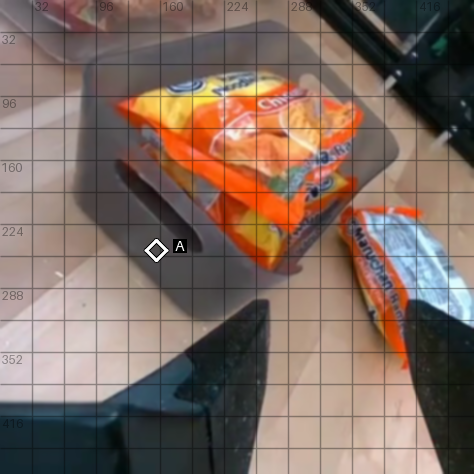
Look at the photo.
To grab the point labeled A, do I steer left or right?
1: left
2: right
1
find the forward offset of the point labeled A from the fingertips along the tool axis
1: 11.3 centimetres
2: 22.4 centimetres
1
